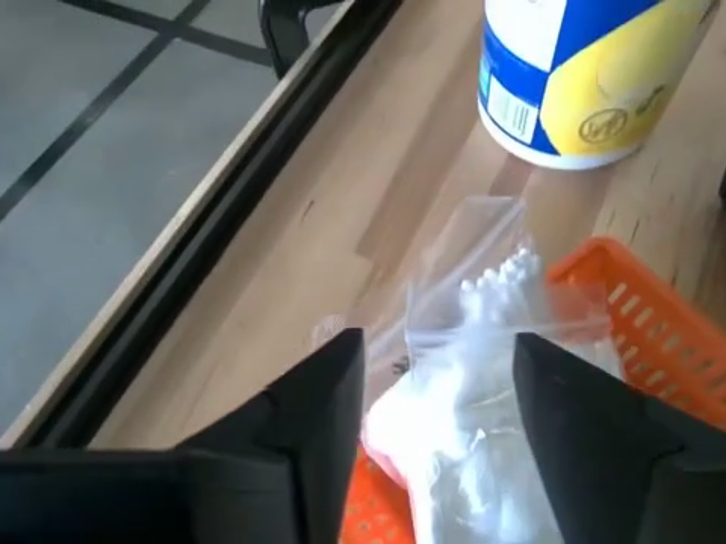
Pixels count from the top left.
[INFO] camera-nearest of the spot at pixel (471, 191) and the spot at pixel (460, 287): The spot at pixel (460, 287)
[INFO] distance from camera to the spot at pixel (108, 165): 157.5 cm
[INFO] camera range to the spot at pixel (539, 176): 28.0 cm
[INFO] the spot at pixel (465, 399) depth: 14.1 cm
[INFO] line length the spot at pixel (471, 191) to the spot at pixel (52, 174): 168.7 cm
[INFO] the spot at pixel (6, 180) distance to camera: 160.9 cm
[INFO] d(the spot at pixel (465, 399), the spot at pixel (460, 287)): 3.9 cm
